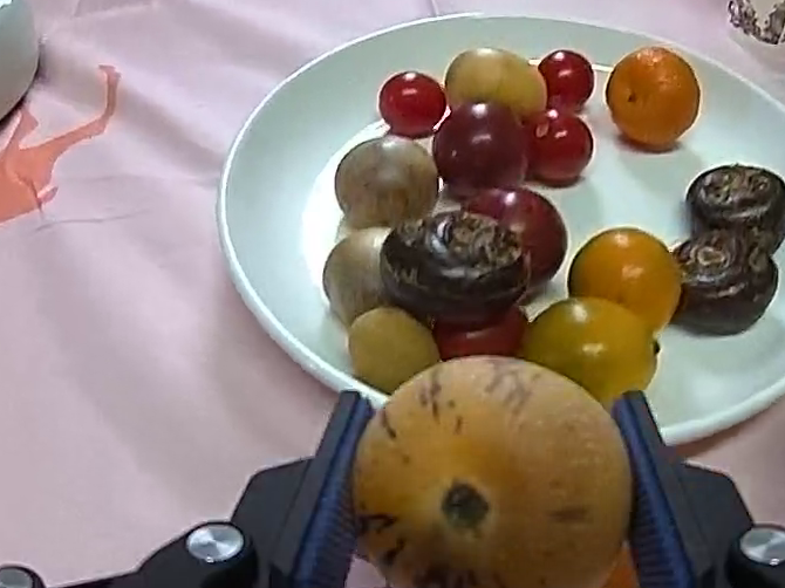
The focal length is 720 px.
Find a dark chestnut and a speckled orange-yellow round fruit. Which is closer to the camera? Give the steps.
Dark chestnut: pixel (452, 266), depth ≈ 20.9 cm
Speckled orange-yellow round fruit: pixel (491, 477), depth ≈ 9.2 cm
Depths: 9.2 < 20.9
Closer to the camera: speckled orange-yellow round fruit
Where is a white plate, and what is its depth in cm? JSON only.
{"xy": [277, 213], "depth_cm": 27.7}
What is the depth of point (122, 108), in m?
0.342
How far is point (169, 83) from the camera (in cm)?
35.8
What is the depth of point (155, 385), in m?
0.231
